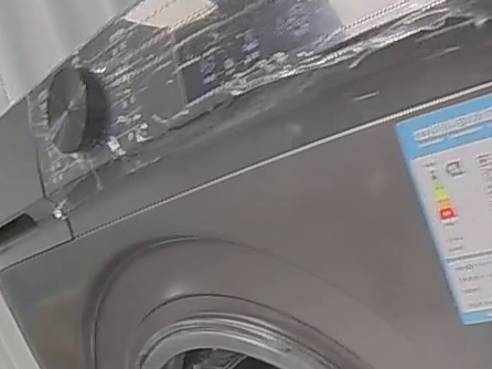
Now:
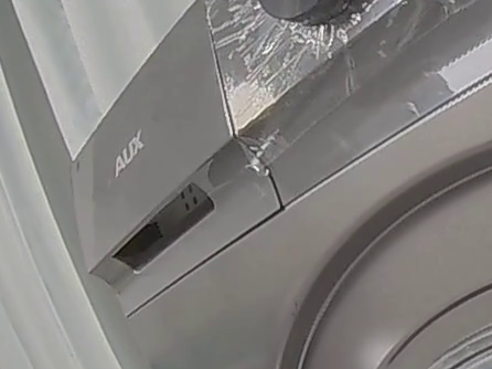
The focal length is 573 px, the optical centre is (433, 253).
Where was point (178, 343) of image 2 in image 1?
[25, 298]
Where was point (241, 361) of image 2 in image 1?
[61, 316]
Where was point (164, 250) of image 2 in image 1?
[10, 242]
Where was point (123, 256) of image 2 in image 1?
out of view
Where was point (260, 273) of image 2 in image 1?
[66, 269]
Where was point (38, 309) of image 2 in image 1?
out of view
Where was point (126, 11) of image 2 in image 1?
out of view
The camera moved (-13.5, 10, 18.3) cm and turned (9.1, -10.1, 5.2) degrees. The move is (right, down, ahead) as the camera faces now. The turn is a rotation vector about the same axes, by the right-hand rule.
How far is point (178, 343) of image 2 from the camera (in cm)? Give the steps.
Match in image 1: (25, 298)
Lens distortion: too large to triangulate
Depth: about 35.5 cm
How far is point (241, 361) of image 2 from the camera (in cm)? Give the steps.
Match in image 1: (61, 316)
Lens distortion: too large to triangulate
Depth: about 32.5 cm
